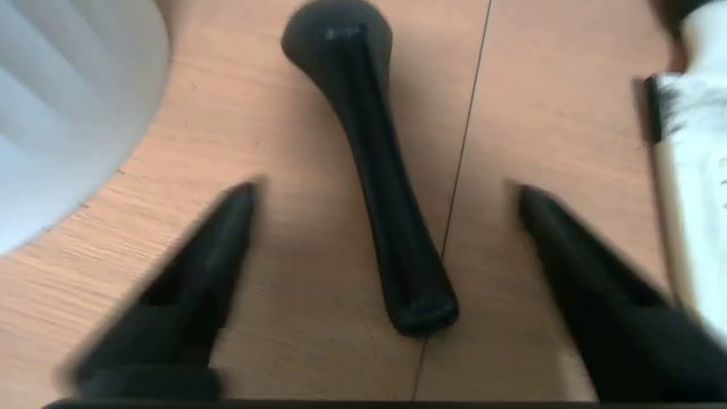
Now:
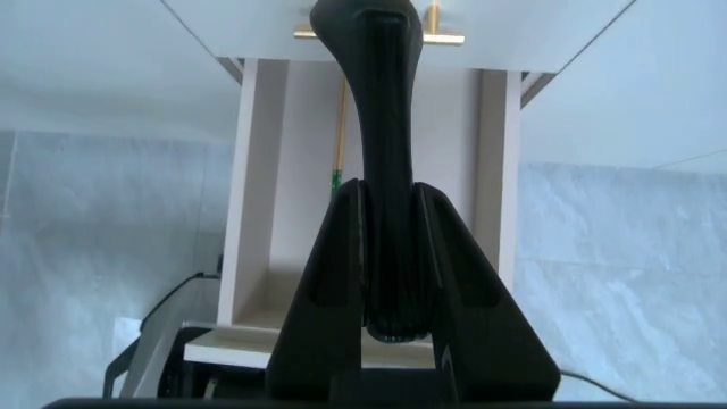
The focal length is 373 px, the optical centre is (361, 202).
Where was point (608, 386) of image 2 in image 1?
out of view
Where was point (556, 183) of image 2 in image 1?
out of view
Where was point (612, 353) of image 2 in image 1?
out of view
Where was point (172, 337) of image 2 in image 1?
out of view
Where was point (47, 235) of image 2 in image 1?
out of view
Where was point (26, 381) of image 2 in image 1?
out of view
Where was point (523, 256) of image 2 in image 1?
out of view
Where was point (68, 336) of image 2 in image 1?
out of view
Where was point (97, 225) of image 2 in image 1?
out of view
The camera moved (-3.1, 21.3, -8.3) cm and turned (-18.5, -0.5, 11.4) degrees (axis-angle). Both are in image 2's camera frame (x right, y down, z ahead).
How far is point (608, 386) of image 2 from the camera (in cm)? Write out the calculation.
Match in image 1: out of view, so can't triangulate
Depth: about 93.5 cm
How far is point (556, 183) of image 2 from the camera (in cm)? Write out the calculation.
Match in image 1: out of view, so can't triangulate
Depth: about 93.2 cm
